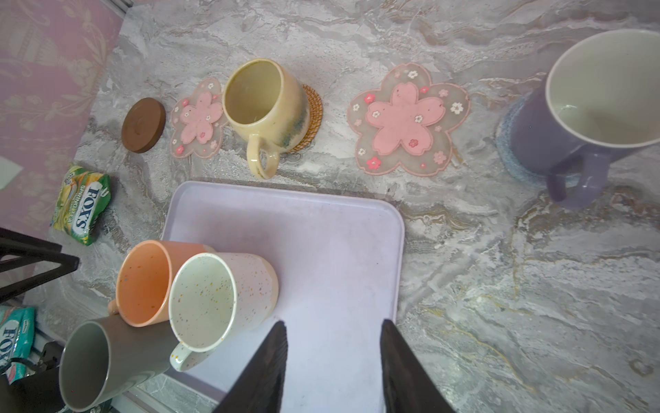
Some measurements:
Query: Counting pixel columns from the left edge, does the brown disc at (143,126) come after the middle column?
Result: No.
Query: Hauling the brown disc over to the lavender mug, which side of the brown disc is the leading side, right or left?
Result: Right.
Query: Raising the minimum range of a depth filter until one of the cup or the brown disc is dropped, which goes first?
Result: The cup.
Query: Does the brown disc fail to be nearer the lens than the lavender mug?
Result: Yes.
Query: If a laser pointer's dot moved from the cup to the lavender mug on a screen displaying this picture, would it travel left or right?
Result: Right.
